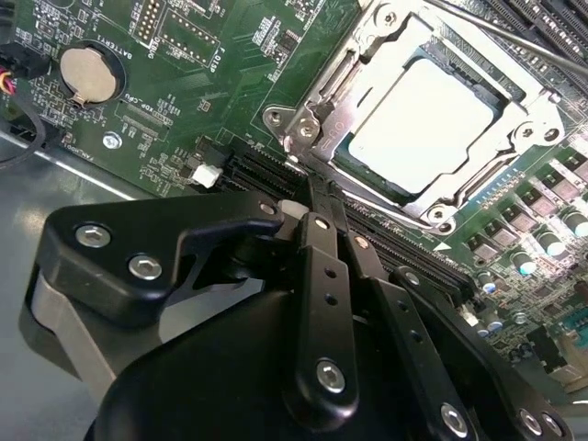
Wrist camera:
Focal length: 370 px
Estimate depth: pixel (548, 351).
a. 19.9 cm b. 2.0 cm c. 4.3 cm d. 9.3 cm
a
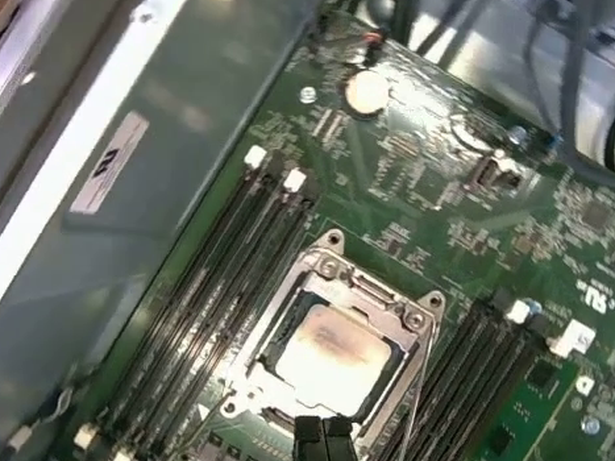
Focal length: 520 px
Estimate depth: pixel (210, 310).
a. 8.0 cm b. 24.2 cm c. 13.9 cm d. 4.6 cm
b
